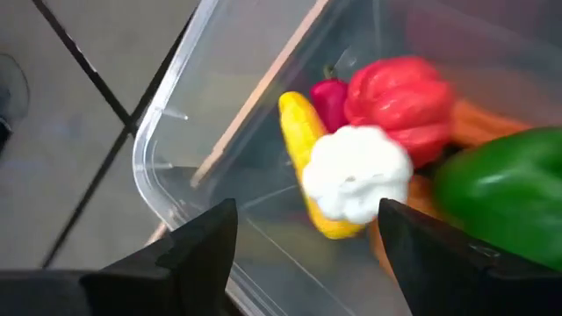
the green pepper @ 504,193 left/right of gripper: Right.
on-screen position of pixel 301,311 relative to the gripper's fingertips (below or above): Below.
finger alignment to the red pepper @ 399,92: 6.9 centimeters to the right / 3.3 centimeters up.
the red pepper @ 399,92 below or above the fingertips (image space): Above.
